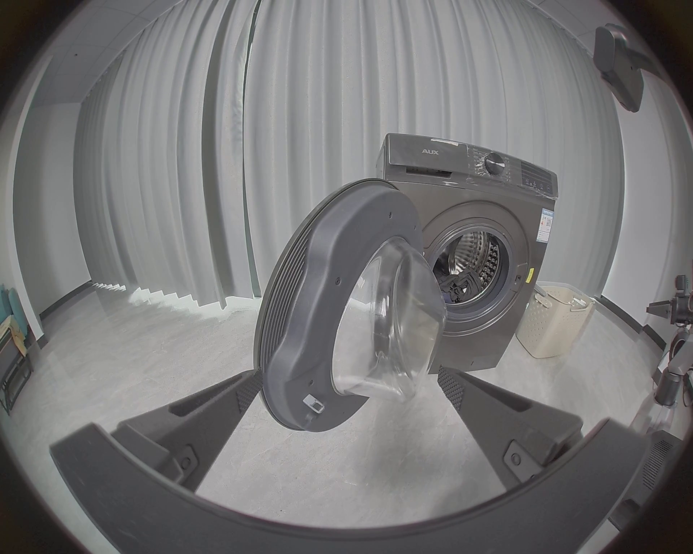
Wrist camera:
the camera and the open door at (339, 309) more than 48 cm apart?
No
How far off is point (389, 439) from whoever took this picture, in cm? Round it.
Approx. 47 cm
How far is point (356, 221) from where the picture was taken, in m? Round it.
Approx. 0.19 m
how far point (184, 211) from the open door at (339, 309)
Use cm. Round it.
Approx. 116 cm
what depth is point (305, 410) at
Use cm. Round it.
Approx. 20 cm
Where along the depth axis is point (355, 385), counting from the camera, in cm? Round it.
Approx. 23 cm
